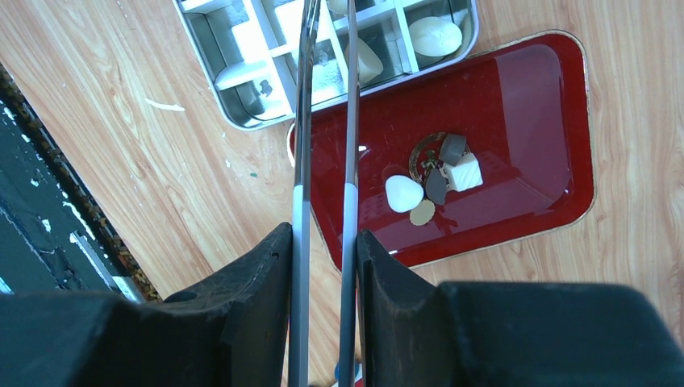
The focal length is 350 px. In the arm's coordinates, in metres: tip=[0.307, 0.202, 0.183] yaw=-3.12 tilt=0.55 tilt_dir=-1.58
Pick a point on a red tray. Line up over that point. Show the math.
Red tray: at (504, 98)
Where the gripper would land: (329, 152)
Offset right in the image: about 0.147 m
Offset up in the image: about 0.045 m
Image right, in the arm's axes = (cos(yaw), sin(yaw)) = (cos(-3.12), sin(-3.12)) = (-1.000, -0.022)
Image up, in the arm's axes = (-sin(yaw), cos(yaw)) = (0.022, -1.000)
Move = offset right * image right + offset up * image up = 0.147 * (-1.000, -0.022) + 0.045 * (0.022, -1.000) = (-0.146, -0.048) m
Target = tip + move = (0.307, 0.202) + (-0.146, -0.048) = (0.161, 0.154) m
Distance to move = sqrt((-0.146)^2 + (-0.048)^2) = 0.154 m
Lined up before the move (within 0.02 m)? 0.154 >= 0.02, so no
